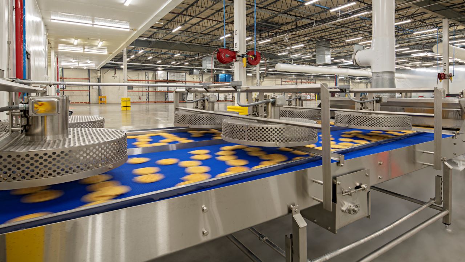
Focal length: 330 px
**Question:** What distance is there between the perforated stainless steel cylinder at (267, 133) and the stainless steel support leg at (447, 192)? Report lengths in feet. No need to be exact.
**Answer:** 8 ft.

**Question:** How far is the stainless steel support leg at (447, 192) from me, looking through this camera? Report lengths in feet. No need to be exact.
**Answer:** 12 ft.

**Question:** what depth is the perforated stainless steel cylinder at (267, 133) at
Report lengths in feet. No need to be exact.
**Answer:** 8 ft.

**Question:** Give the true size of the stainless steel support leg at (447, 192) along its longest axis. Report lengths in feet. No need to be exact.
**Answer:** 2 ft.

